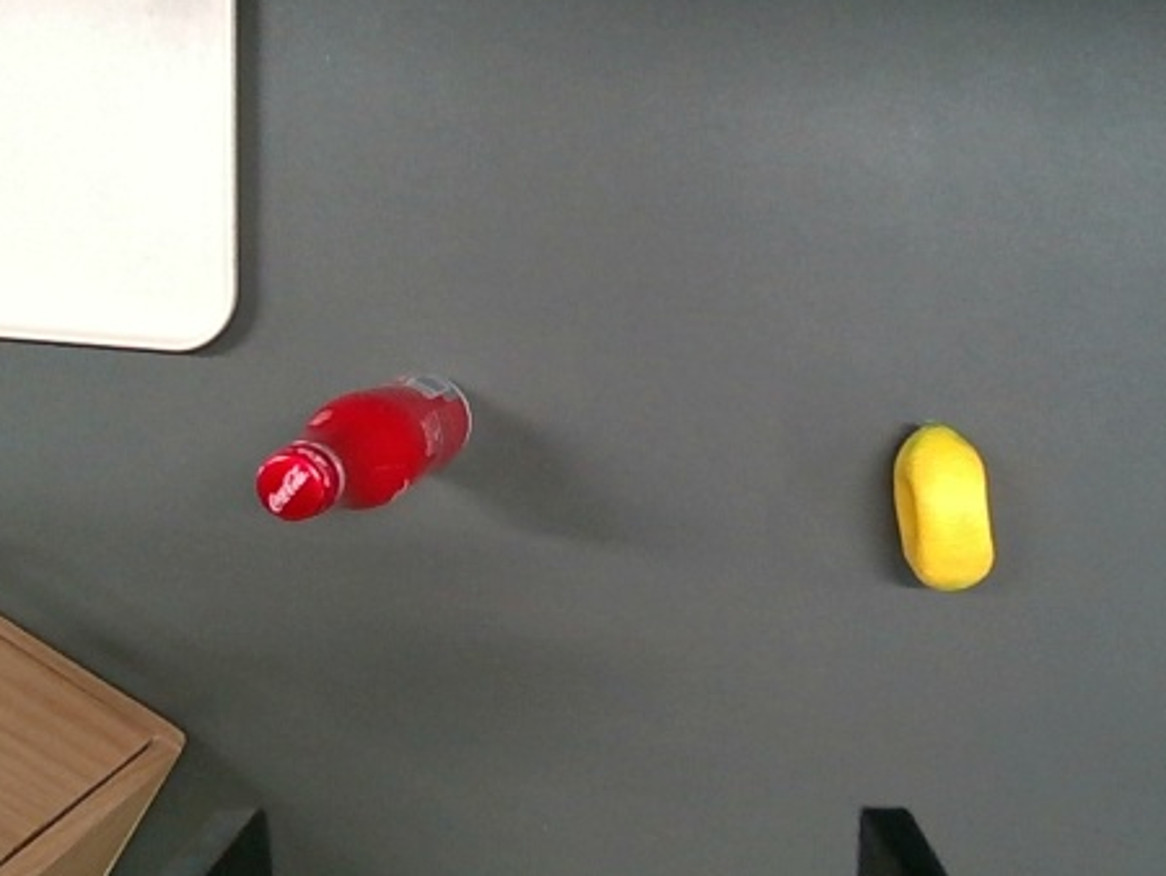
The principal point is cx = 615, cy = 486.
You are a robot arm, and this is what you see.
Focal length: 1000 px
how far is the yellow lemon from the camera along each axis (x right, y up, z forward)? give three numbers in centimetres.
15.8, 0.0, 48.4
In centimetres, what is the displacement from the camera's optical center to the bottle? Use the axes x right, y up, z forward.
-10.0, 1.7, 41.2
